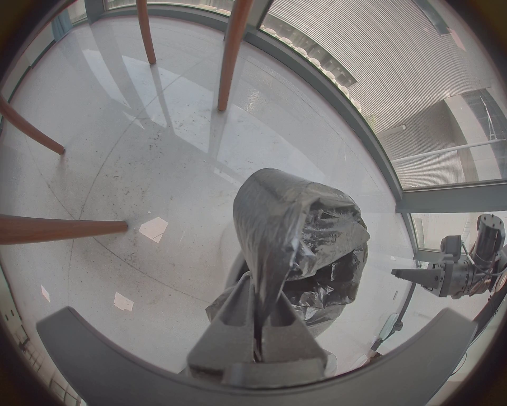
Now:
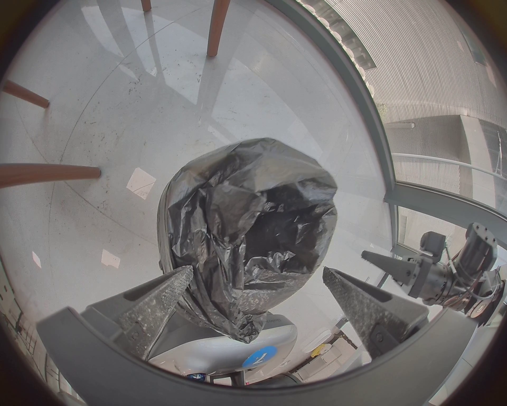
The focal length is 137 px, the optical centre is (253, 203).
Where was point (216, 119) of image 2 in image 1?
[236, 170]
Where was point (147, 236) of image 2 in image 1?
[178, 286]
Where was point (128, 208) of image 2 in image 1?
[157, 260]
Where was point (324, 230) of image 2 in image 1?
[357, 262]
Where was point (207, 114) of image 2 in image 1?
[227, 166]
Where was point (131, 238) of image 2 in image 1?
[161, 289]
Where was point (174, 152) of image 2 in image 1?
[200, 204]
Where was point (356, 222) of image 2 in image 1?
[373, 240]
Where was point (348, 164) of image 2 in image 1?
[356, 187]
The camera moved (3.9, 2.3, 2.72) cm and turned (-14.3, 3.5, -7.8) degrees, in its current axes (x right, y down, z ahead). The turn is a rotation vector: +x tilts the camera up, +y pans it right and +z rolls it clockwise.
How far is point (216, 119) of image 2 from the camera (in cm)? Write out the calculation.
In image 1: (236, 170)
Lens distortion: too large to triangulate
Depth by eye ≈ 28.1 cm
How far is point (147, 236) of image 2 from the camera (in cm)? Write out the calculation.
In image 1: (178, 286)
Lens distortion: too large to triangulate
Depth by eye ≈ 30.4 cm
